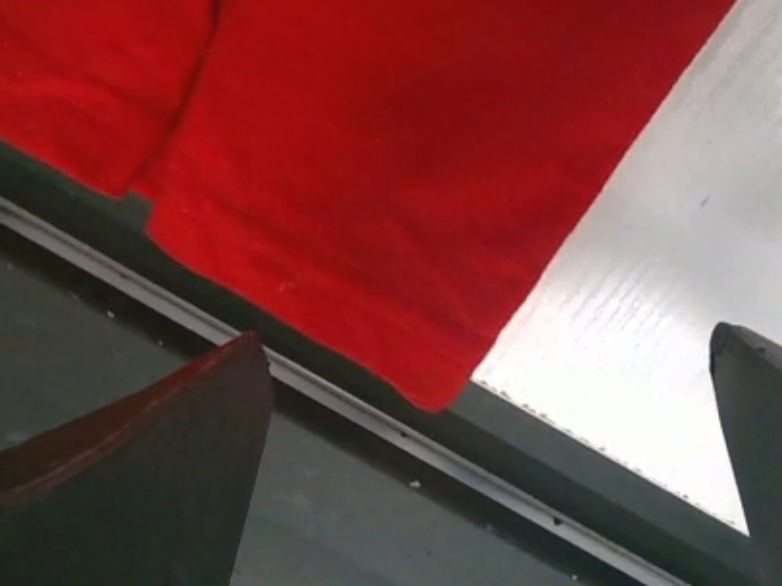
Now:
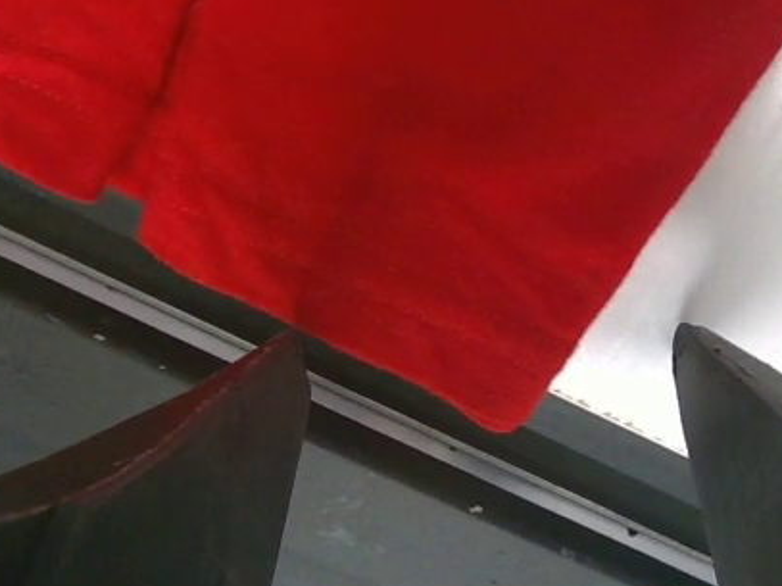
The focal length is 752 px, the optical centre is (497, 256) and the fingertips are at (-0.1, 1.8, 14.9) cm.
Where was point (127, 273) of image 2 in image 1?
[137, 263]
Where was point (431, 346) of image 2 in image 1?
[375, 335]
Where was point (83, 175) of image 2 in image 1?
[113, 179]
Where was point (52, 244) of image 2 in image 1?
[78, 235]
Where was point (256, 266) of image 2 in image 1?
[239, 261]
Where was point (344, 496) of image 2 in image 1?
[303, 465]
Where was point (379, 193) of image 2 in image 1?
[340, 205]
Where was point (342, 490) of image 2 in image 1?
[302, 460]
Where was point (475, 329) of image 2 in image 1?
[411, 322]
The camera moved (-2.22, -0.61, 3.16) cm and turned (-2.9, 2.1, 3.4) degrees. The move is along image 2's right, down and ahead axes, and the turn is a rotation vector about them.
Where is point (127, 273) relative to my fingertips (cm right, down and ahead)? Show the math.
Match in image 1: (137, 263)
Lens distortion: small
With the camera's turn undone = (137, 263) rotated by (2.9, -2.1, -3.4) degrees = (102, 247)
Disparity in y = 247 - 273 = -26 px
Pixels from centre = 247 - 256 = -9 px
Depth = (focal length × move down - pixels from centre × move ahead) / disparity = (752 × (-0.61) - (-9) × 3.16) / (-26) = (-458.72 - (-28.44)) / (-26) = -430.28 / (-26) = 16.5 cm
Right of the camera = (x - centre x) × depth / focal length = (127 - 497) × 16.5 / 752 = -8.1 cm
Down from the camera = (y - centre y) × depth / focal length = (273 - 256) × 16.5 / 752 = 0.4 cm
Offset = (right, down, depth) - fingertips = (-8.1, 0.4, 16.5) - (-0.1, 1.8, 14.9) = (-8.0, -1.4, 1.6) cm
Between the fingers? no
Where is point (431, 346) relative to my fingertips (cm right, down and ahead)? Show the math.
Match in image 1: (375, 335)
Lens distortion: small
With the camera's turn undone = (375, 335) rotated by (2.9, -2.1, -3.4) degrees = (351, 305)
Disparity in x = 351 - 431 = -80 px
Pixels from centre = 351 - 497 = -146 px
Depth = (focal length × move right - pixels from centre × move ahead) / disparity = (752 × (-2.22) - (-146) × 3.16) / (-80) = (-1669.44 - (-461.36)) / (-80) = -1208.08 / (-80) = 15.1 cm
Right of the camera = (x - centre x) × depth / focal length = (431 - 497) × 15.1 / 752 = -1.3 cm
Down from the camera = (y - centre y) × depth / focal length = (346 - 256) × 15.1 / 752 = 1.8 cm
Offset = (right, down, depth) - fingertips = (-1.3, 1.8, 15.1) - (-0.1, 1.8, 14.9) = (-1.2, 0.0, 0.2) cm
Between the fingers? yes
